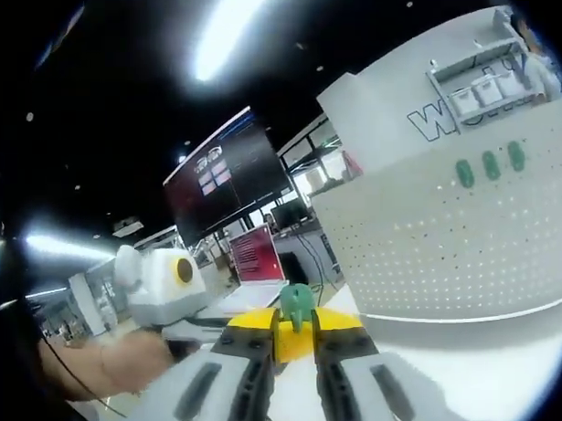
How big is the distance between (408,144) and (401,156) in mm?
201

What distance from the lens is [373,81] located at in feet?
6.961

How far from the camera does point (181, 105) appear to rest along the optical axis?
185.9 centimetres

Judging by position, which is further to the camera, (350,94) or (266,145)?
(350,94)

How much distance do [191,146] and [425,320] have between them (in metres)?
3.381

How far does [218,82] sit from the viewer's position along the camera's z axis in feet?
5.951

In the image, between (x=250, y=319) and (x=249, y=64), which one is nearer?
(x=250, y=319)

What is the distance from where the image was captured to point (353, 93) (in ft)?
7.757

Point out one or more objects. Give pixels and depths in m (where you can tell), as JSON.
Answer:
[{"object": "white table", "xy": [500, 359]}, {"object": "dark monitor", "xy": [224, 176], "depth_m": 0.704}, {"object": "red screen", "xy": [253, 258], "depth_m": 0.832}, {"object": "white pegboard plate", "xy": [454, 240], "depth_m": 0.226}]

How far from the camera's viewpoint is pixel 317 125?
3788mm

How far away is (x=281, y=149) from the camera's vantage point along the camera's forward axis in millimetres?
4872

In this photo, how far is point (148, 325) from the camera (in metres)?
0.111

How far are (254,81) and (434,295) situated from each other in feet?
8.600

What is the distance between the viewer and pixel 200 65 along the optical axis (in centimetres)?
126.4

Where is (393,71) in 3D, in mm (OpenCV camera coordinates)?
(1516, -1972, 1829)

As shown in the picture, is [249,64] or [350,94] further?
[350,94]

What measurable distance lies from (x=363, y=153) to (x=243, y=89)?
1.904 metres

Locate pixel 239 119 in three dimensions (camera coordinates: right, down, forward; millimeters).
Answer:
(-154, -335, 644)
